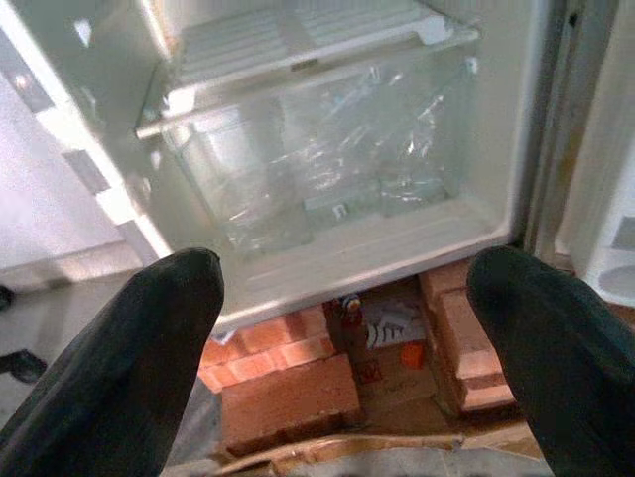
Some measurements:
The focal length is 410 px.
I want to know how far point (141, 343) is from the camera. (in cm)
6.3 cm
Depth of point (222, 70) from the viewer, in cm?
39.6 cm
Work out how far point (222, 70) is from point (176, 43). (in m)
0.194 m
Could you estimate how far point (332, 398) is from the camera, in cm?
57.0 cm
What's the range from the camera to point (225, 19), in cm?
53.2 cm
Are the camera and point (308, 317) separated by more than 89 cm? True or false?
False
